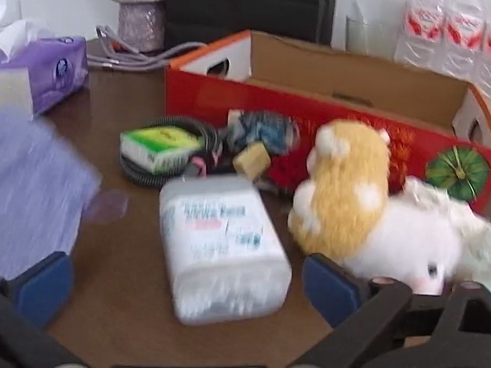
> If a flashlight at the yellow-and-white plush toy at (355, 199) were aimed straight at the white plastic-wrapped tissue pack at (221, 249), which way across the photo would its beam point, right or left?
Left
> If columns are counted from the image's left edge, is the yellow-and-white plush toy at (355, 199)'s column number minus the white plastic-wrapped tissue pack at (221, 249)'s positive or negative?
Positive
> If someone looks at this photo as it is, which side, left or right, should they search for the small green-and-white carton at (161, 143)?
Left
